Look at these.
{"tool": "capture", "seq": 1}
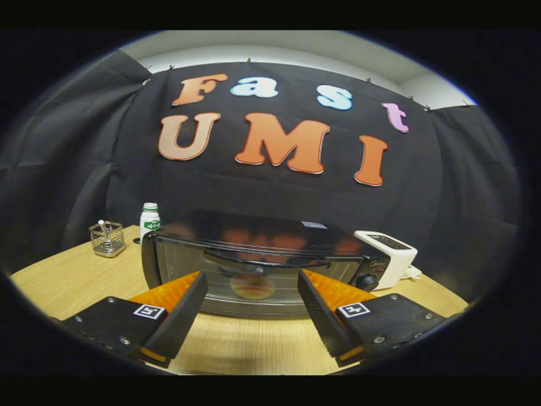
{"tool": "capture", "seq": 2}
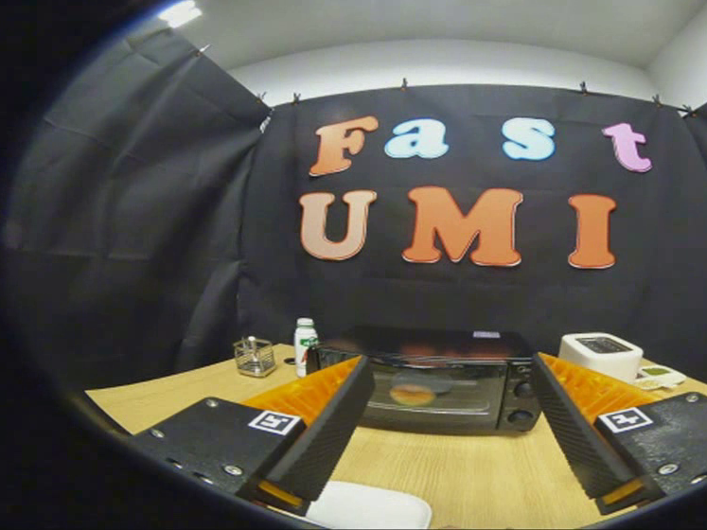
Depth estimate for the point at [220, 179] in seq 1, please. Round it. ~76cm
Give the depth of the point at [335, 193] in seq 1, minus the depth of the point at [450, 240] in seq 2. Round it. -14cm
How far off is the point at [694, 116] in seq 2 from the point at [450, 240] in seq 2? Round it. ~131cm
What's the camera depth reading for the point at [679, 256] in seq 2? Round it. ~59cm
